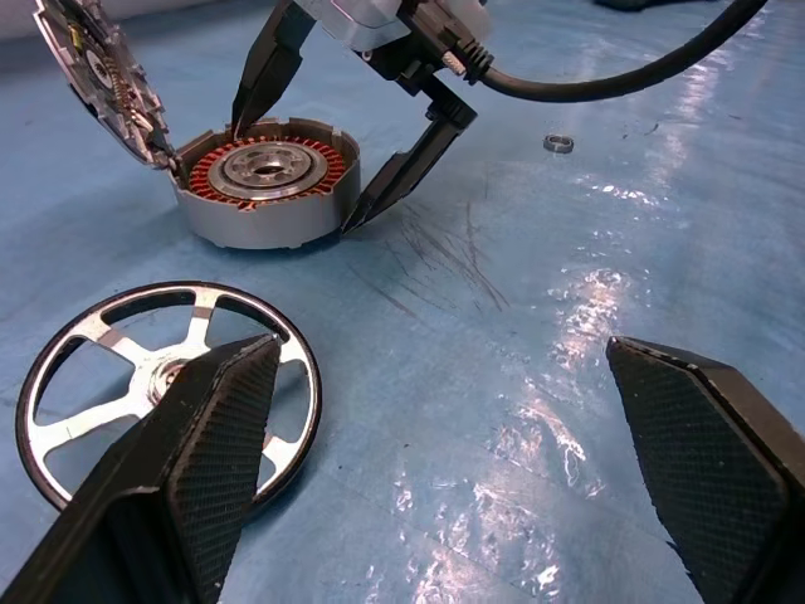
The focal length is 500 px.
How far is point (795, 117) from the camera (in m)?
0.400
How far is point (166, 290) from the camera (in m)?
0.167
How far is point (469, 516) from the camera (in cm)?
15.0
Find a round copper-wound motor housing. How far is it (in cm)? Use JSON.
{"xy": [247, 213], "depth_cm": 21.8}
